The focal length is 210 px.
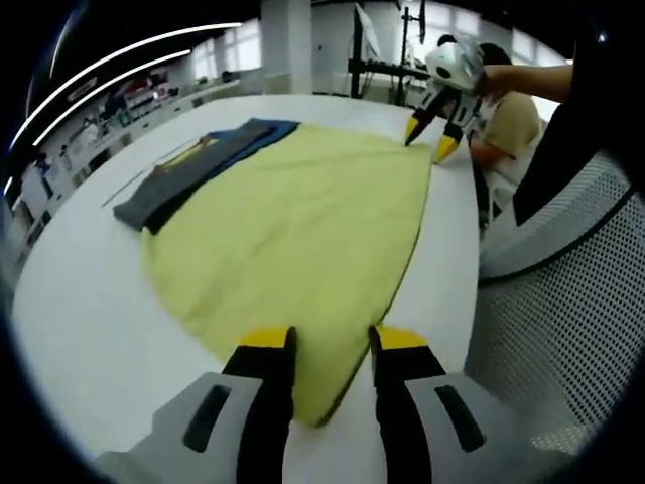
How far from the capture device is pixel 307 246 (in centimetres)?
16.6

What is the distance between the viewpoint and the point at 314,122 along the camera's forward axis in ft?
1.277

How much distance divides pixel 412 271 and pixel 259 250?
0.395 ft

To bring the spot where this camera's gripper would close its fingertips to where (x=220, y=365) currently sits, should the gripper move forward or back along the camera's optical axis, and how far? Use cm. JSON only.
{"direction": "back", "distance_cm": 2.3}

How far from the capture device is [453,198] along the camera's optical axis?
0.724 feet

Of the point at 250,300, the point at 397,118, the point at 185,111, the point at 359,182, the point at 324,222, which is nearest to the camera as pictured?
the point at 250,300

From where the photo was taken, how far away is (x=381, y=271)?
152 millimetres

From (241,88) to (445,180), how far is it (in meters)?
2.495

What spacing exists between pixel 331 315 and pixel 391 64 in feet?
2.619

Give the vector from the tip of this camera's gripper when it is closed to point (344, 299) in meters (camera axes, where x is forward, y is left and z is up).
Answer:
(0.012, -0.011, 0.009)

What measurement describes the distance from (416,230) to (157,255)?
24.5 centimetres

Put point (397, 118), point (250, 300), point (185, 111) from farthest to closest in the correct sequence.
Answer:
point (185, 111) > point (397, 118) > point (250, 300)

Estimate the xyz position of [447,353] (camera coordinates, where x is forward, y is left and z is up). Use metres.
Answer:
(0.111, -0.077, -0.077)

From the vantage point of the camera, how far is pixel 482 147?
63.9 centimetres

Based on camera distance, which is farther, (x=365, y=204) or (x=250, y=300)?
(x=365, y=204)

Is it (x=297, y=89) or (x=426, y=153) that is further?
(x=297, y=89)

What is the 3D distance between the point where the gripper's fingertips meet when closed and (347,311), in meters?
0.015

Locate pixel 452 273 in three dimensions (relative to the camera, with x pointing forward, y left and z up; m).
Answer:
(0.154, -0.099, -0.030)

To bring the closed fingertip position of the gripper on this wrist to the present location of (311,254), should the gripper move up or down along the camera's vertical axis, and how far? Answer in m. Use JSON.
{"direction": "up", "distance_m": 0.037}

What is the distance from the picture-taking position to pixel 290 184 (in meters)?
0.226

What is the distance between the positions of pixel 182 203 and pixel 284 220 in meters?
0.139

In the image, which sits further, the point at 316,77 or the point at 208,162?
the point at 316,77

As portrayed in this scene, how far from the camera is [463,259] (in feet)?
0.535

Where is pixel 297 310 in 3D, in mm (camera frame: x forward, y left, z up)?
(131, 21, -47)

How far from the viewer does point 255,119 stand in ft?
1.304

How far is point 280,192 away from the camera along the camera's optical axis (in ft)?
0.710

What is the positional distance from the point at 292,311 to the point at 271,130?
332mm
